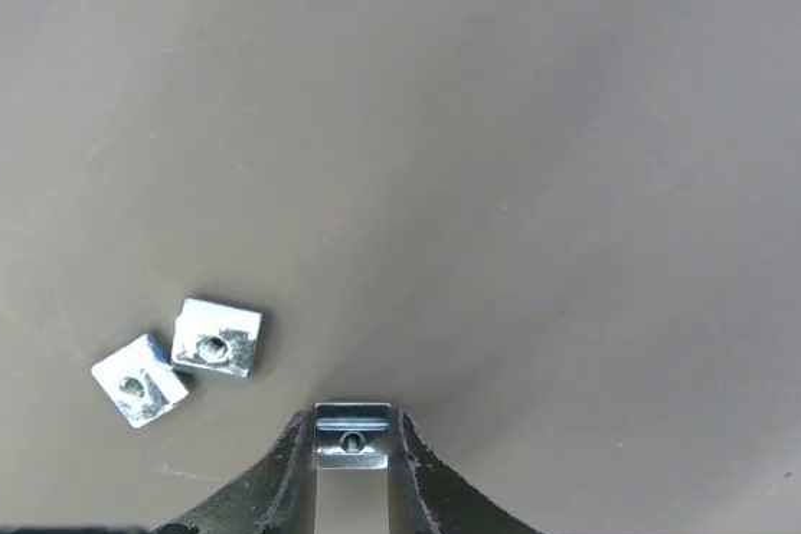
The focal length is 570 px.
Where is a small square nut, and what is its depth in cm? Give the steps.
Position in the image: (136, 377)
Endpoints: (118, 350), (161, 415)
Apparent span = sqrt((161 - 118)**2 + (415 - 350)**2) = 78 px
Actual span ~ 2.0 cm
Distance from the camera = focal length * actual span / apparent span = 570 * 2.0 / 78 = 14.6 cm
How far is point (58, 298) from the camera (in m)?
0.14
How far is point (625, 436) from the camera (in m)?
0.16
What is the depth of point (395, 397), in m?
0.15
